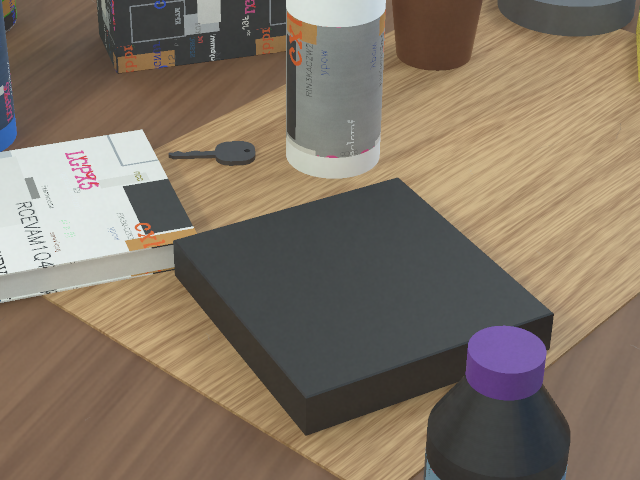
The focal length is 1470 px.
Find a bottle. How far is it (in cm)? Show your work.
Pixel: (498, 415)
Endpoints: (437, 402), (554, 402)
Apparent size = 554 - 437 = 117 px
True size ≈ 4.6 cm
Distance from the camera = focal length · true size / apparent size = 1470 · 4.6 / 117 = 57.8 cm
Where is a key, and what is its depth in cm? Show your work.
Pixel: (223, 153)
Endpoints: (169, 153), (254, 153)
Apparent size = 254 - 169 = 85 px
True size ≈ 5.4 cm
Distance from the camera = focal length · true size / apparent size = 1470 · 5.4 / 85 = 93.4 cm
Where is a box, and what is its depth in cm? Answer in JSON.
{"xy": [352, 300], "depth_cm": 76.8}
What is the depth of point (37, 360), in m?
0.766
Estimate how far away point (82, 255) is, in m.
0.811
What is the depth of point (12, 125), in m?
0.951
